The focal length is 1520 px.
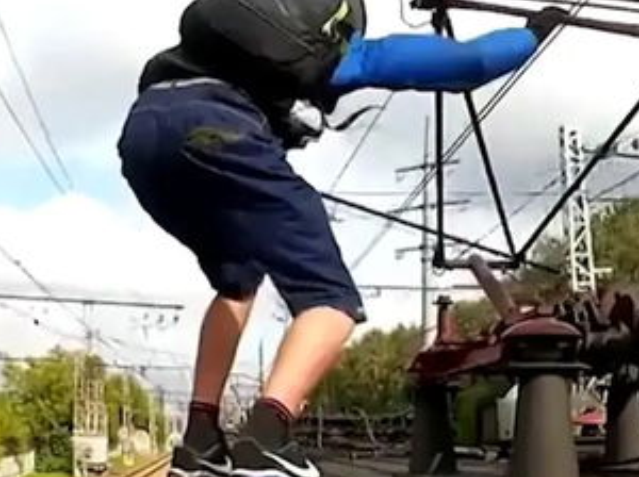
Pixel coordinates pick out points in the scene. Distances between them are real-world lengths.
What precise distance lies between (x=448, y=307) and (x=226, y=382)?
4.68 meters

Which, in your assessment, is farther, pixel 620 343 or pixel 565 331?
pixel 620 343

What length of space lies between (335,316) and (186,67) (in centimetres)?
62

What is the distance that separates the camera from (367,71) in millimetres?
3256

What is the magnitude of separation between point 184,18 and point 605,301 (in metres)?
2.39

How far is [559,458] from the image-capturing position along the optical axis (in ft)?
13.2

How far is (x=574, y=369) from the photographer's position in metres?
4.02

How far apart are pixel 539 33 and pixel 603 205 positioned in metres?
68.1

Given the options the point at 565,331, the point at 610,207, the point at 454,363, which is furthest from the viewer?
the point at 610,207

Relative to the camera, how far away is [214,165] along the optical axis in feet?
10.1

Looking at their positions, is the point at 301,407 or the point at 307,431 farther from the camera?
the point at 307,431

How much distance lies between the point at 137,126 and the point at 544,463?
1530mm

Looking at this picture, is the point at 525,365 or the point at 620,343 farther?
the point at 620,343

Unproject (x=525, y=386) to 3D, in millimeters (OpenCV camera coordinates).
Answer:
(538, 388, 3977)

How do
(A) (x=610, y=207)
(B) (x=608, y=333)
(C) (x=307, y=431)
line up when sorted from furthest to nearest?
1. (A) (x=610, y=207)
2. (C) (x=307, y=431)
3. (B) (x=608, y=333)

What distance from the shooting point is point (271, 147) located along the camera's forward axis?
3.11 metres

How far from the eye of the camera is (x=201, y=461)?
3.27 meters

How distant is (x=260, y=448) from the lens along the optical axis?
126 inches

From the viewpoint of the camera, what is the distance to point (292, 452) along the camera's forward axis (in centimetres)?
327

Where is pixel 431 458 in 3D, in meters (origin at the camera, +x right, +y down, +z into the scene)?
(0.53, 1.04, 7.17)

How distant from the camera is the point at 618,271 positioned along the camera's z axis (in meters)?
60.4

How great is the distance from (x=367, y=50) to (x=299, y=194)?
14.8 inches

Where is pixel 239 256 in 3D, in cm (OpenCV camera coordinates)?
(-17, 4, 322)
